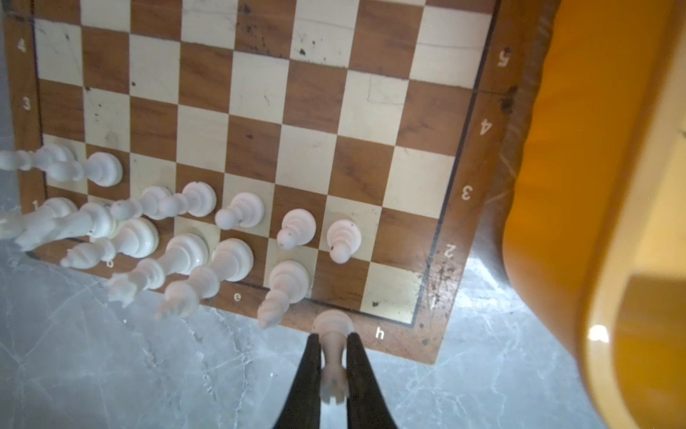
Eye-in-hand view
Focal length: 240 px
Is the board near (451,222) or point (525,358) the nearer one?
board near (451,222)

Is point (51,351) at a shallower depth than point (503,237)?
No

Depth check: is point (347,363) in front of point (515,162) from the camera's point of view?
Yes

Say whether point (446,159) is located less than 60 millimetres from the camera that shot this.
No

What's the camera's distance to point (77,59) in mm?
116

What's the length of the vector from the board near (451,222) to point (515,162) in mm?
43

Tell me how far it is between point (77,59) and point (51,351). Answer in mm.
195

